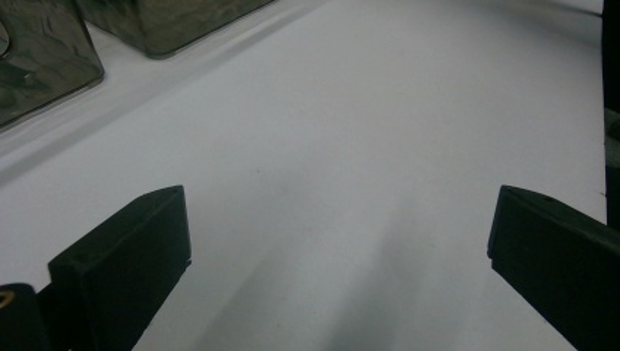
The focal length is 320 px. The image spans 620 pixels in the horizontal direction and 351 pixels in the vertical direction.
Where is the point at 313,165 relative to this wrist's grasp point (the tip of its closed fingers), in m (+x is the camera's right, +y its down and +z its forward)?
(-0.008, -0.013, 0.055)

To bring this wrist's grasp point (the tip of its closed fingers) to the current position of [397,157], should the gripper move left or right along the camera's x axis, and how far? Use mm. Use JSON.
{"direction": "right", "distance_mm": 40}

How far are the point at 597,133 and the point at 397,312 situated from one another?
0.206 metres

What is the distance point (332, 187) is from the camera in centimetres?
16.1

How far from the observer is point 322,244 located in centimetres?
14.1

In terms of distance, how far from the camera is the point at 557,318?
69 millimetres

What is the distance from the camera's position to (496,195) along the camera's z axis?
0.173 metres

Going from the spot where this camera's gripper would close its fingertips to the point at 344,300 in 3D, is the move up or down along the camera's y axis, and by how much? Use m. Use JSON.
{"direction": "down", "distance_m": 0.043}

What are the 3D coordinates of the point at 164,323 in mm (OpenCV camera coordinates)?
(-52, 53, 114)

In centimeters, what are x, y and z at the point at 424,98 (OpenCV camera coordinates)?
(7.9, -5.3, 21.8)

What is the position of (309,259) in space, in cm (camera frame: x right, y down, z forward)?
(0.0, 3.6, 13.6)

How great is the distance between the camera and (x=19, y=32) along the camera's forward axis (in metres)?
0.140

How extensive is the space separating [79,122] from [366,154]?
153 mm

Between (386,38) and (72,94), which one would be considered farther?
(386,38)

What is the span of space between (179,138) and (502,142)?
0.638ft

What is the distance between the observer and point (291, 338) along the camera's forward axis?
0.117m

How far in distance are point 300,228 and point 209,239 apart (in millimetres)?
40

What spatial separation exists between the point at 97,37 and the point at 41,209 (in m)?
0.134

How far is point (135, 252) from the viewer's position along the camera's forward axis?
0.220 ft

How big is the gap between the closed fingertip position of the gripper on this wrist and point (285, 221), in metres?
0.041

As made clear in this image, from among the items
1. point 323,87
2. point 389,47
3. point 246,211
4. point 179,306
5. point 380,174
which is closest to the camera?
point 179,306

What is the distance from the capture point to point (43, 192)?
0.138m

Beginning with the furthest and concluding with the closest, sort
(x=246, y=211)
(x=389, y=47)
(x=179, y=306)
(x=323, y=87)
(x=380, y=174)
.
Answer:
1. (x=389, y=47)
2. (x=323, y=87)
3. (x=380, y=174)
4. (x=246, y=211)
5. (x=179, y=306)

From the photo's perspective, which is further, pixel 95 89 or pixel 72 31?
pixel 95 89

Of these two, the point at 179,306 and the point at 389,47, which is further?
the point at 389,47

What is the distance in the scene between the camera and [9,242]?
0.124 meters

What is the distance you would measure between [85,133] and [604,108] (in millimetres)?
348
